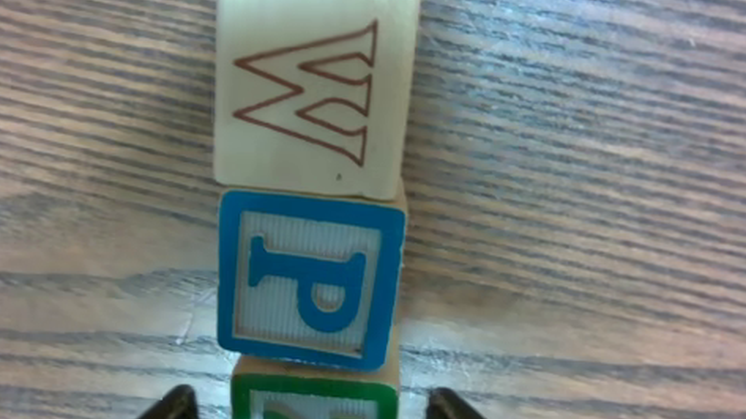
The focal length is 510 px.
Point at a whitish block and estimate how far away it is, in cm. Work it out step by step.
Location: (316, 51)
Edges: (216, 79), (409, 96)
Apparent span = sqrt((409 - 216)**2 + (96 - 79)**2) = 194 px
Actual span ~ 2.9 cm
Depth = focal length * actual span / apparent span = 510 * 2.9 / 194 = 7.6 cm
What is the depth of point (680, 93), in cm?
9.6
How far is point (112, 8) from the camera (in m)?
0.105
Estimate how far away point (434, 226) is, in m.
0.110
